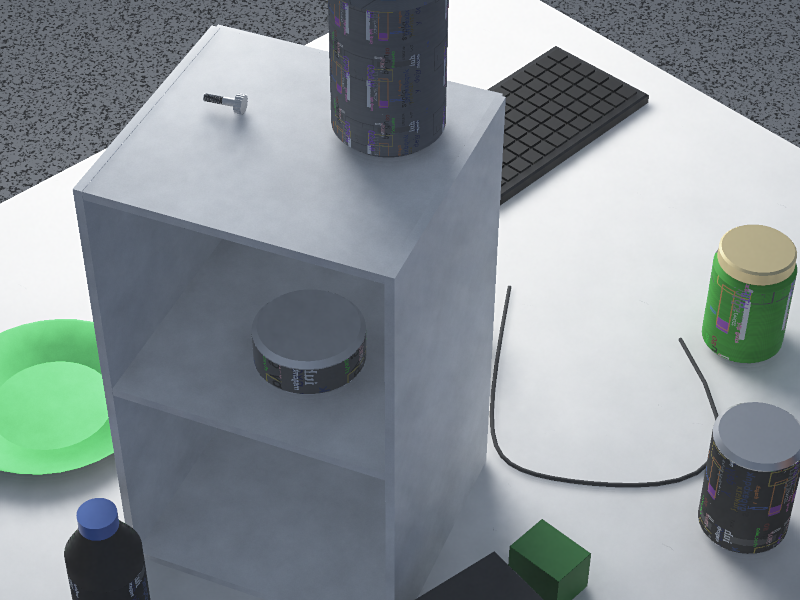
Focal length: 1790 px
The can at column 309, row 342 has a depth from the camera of 131 centimetres.
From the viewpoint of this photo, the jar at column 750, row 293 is 156 centimetres away.
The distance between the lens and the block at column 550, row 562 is 140 centimetres.
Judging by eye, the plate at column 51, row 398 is 159 centimetres from the camera.
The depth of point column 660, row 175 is 182 centimetres.
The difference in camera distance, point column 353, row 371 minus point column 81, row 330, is -31 centimetres.
